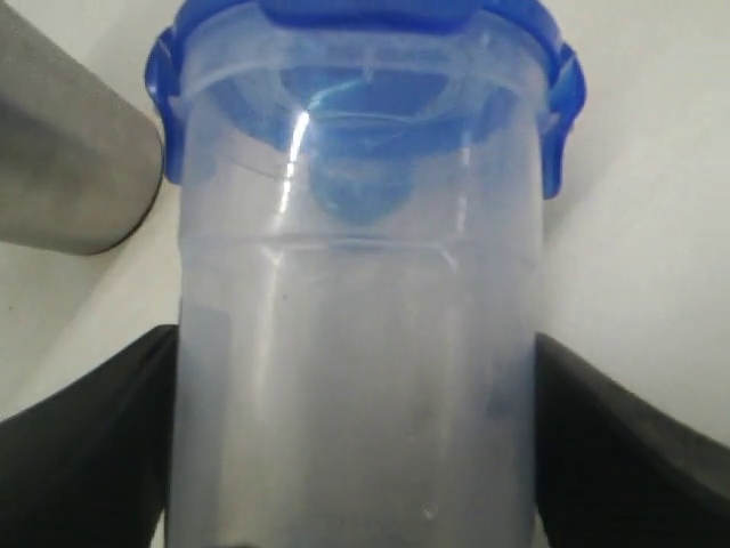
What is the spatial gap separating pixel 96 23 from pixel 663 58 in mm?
215

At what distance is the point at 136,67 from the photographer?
22.2 centimetres

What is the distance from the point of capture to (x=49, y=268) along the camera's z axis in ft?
0.70

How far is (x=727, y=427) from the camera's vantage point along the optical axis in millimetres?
122

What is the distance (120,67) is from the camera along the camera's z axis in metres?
0.23

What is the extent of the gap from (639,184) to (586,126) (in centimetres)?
2.1

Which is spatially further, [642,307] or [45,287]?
[45,287]

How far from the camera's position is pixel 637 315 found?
0.13 metres

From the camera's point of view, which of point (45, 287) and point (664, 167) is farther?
point (45, 287)

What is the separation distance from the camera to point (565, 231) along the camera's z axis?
0.476ft

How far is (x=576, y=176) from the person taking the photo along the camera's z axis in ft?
0.48

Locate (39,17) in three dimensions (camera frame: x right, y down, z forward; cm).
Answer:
(-14.5, -10.4, 25.5)

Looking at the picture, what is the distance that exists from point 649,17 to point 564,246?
2.57 inches

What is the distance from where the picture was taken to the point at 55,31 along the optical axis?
0.812ft

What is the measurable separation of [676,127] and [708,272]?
37 millimetres

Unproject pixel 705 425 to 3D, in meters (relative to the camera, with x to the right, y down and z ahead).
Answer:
(0.075, 0.039, 0.124)

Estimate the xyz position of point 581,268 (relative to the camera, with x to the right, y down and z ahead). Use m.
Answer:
(0.055, 0.005, 0.141)

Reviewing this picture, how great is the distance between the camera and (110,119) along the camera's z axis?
0.607 ft

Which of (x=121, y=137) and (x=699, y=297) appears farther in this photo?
(x=121, y=137)

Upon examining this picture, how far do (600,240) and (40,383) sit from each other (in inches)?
7.55

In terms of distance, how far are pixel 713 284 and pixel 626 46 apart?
0.217ft
